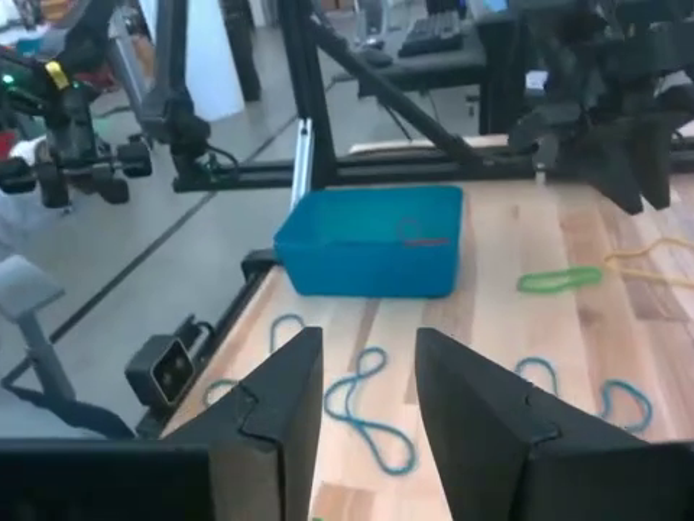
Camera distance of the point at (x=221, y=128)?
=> Close to 158.9 inches.
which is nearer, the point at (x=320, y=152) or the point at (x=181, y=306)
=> The point at (x=320, y=152), I think.
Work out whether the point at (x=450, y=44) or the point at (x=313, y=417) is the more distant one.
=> The point at (x=450, y=44) lies farther out.
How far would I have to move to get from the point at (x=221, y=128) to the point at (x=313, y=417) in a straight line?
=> Roughly 167.8 inches.
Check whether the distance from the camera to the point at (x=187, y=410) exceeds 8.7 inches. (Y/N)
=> Y
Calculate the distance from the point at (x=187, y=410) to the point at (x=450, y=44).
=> About 42.5 inches.
